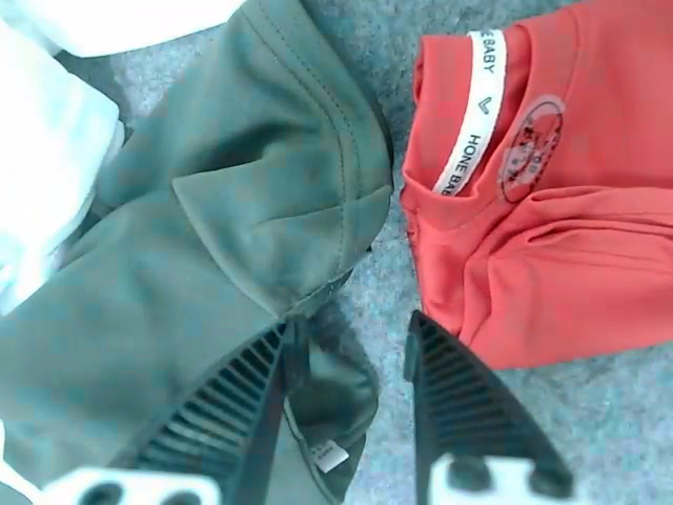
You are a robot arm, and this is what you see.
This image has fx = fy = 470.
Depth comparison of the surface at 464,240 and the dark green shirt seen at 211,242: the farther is the surface at 464,240.
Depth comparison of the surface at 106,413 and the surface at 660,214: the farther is the surface at 660,214.
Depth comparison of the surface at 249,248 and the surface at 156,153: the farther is the surface at 156,153.
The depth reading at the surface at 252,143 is 16.8 cm.
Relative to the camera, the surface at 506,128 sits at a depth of 15.2 cm.
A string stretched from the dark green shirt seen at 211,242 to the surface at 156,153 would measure 4.8 cm.
